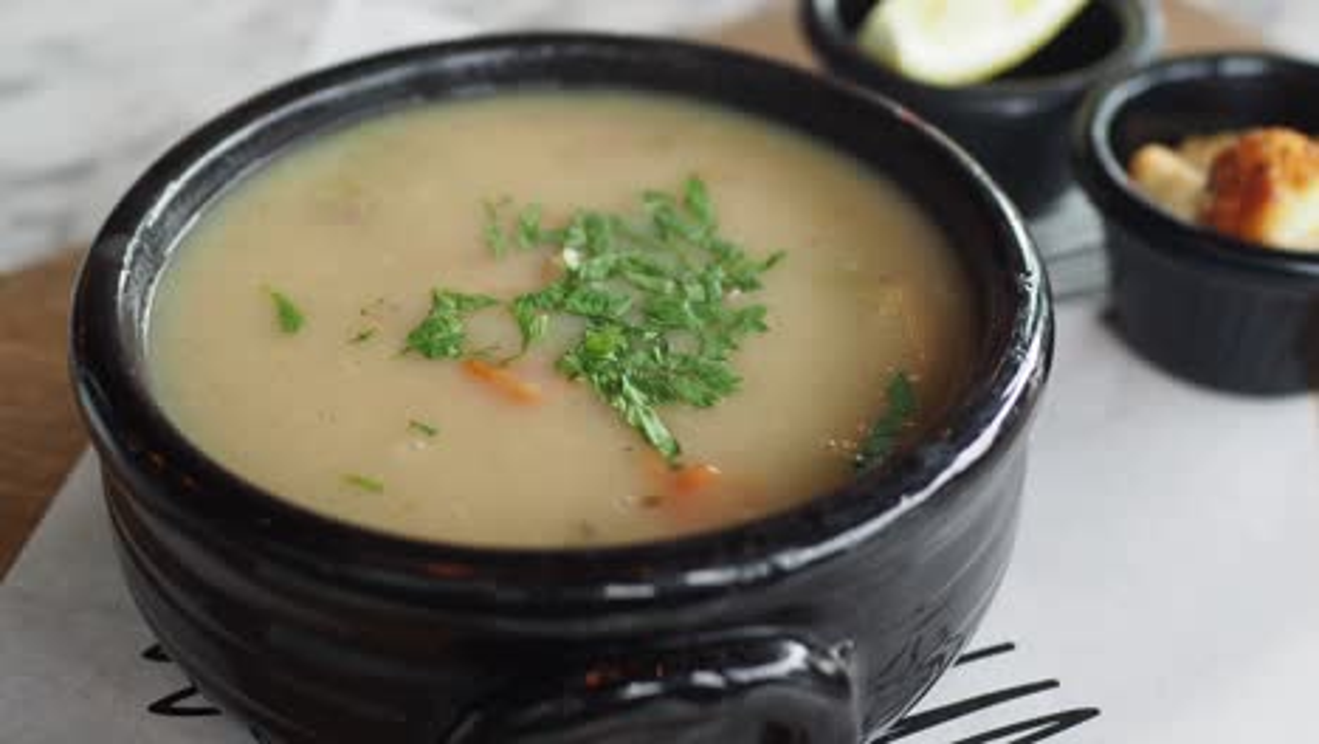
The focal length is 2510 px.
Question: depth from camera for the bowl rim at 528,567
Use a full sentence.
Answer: The z-distance from the camera to the bowl rim at 528,567 is 34.4 centimetres.

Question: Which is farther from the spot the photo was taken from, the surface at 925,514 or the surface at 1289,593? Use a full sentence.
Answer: Of the surface at 925,514 and the surface at 1289,593, the one with the larger depth is the surface at 1289,593.

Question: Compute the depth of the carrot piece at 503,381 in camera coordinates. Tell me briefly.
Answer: The depth of the carrot piece at 503,381 is 40.1 centimetres.

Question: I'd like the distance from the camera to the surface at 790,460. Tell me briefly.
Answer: The scene depth at the surface at 790,460 is 39.1 centimetres.

